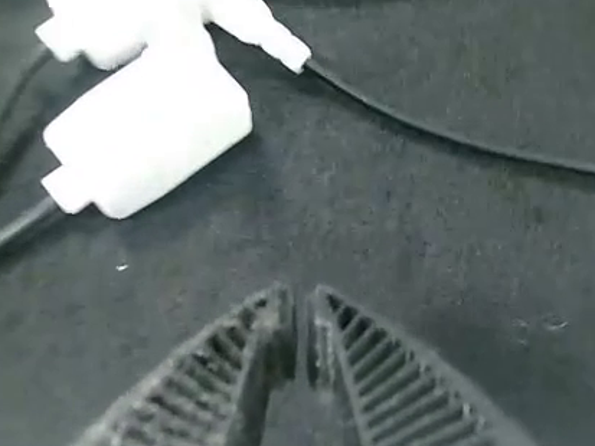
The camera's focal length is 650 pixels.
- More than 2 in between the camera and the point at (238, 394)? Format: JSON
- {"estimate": true}
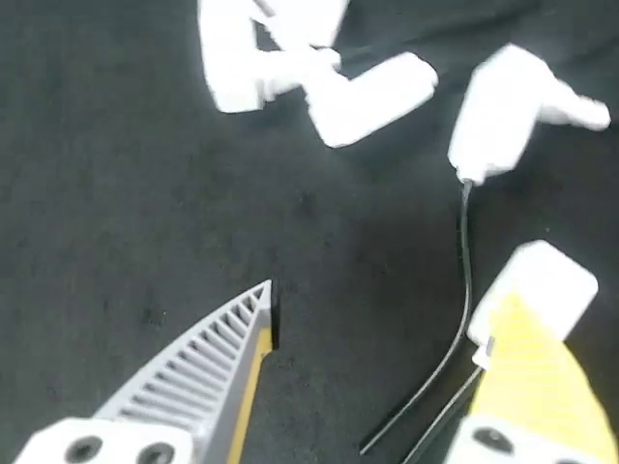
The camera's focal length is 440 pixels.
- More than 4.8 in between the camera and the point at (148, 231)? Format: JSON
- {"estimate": true}
